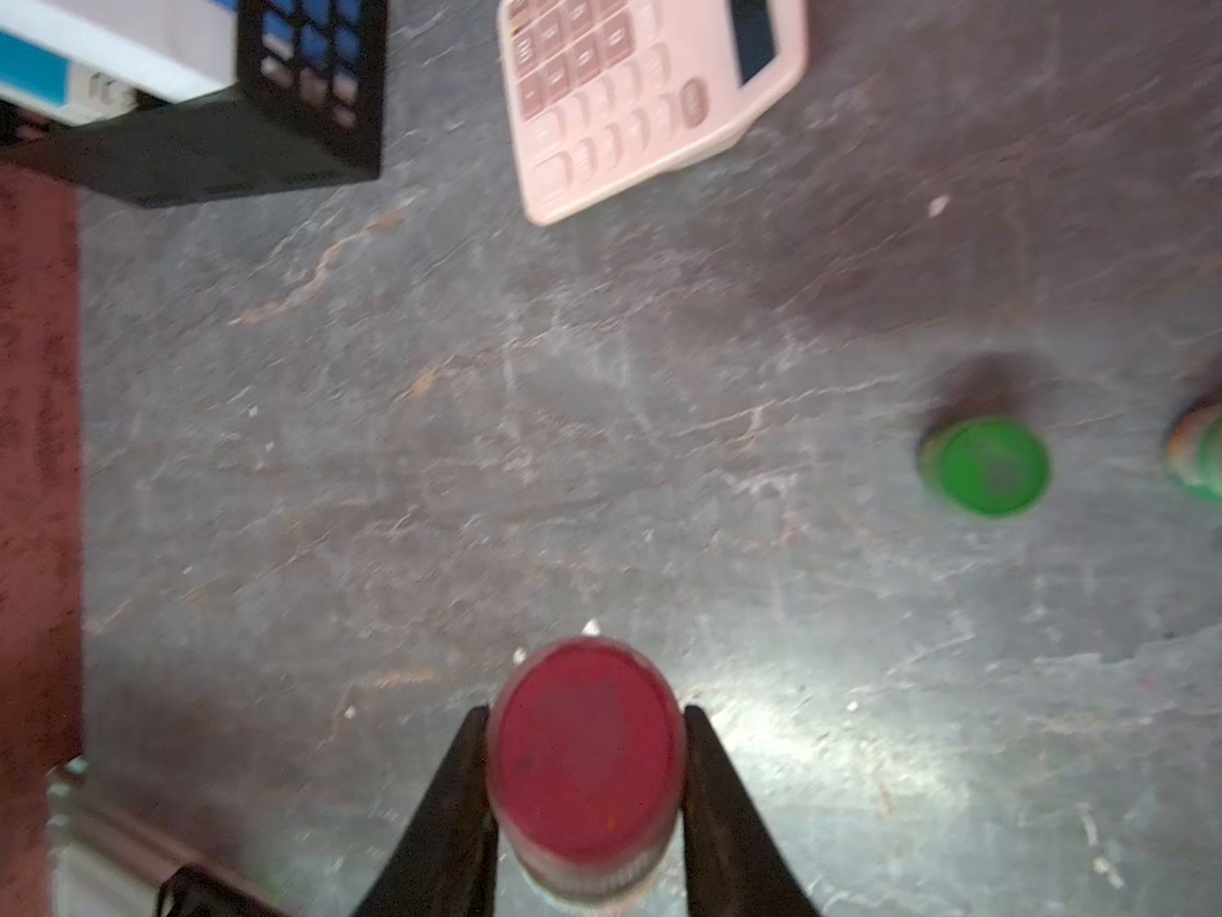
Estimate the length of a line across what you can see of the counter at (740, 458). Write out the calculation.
Physical size ≈ 71.5 cm
Edge pixels: (85, 458), (1159, 458)
Size in pixels = 1159 − 85 = 1074 px
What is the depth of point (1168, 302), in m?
0.183
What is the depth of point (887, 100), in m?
0.215
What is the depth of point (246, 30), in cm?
24.3
